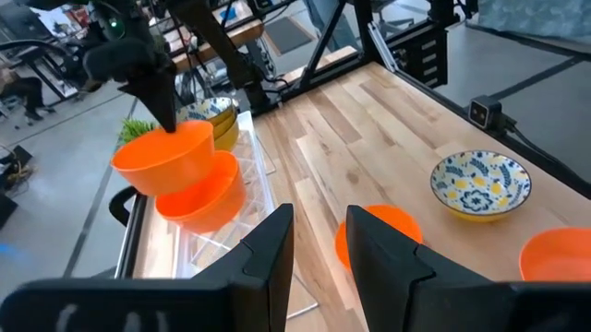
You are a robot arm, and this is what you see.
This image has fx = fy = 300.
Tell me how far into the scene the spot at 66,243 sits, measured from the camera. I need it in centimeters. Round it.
230 cm.
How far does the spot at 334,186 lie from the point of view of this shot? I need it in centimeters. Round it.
57 cm.
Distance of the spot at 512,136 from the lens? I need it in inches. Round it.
20 in.
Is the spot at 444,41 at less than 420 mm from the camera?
Nope.
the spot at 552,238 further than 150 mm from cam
Yep.
